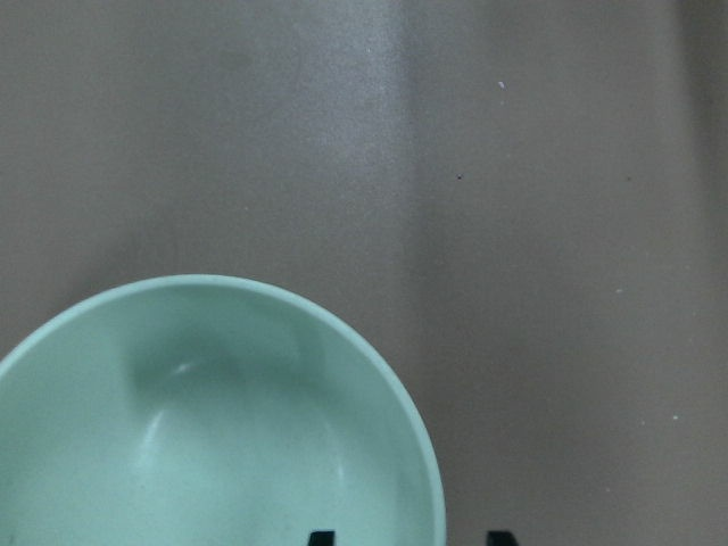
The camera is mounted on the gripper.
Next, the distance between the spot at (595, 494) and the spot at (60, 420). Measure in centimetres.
18.8 cm.

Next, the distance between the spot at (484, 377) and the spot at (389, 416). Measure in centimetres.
6.2 cm.

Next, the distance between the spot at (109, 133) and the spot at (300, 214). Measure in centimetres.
8.2 cm.

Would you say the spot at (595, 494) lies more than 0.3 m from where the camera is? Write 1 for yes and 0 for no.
0

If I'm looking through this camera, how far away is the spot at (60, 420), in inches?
6.4 in.

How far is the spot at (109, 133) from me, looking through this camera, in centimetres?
20.8 cm.

